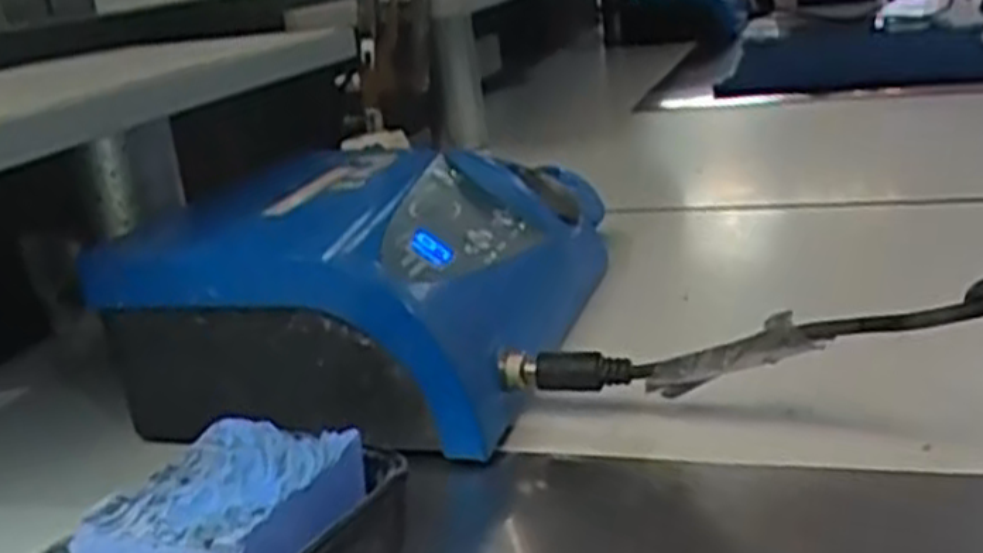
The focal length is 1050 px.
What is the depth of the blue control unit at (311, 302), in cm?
49.6
